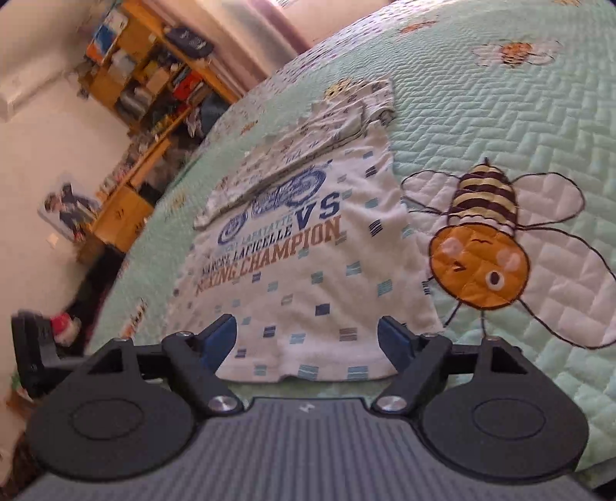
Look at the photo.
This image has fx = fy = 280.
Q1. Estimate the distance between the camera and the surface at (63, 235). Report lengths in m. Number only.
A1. 1.48

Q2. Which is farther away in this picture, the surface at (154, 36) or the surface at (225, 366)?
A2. surface at (154, 36)

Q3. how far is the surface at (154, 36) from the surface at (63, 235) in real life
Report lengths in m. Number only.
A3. 1.69

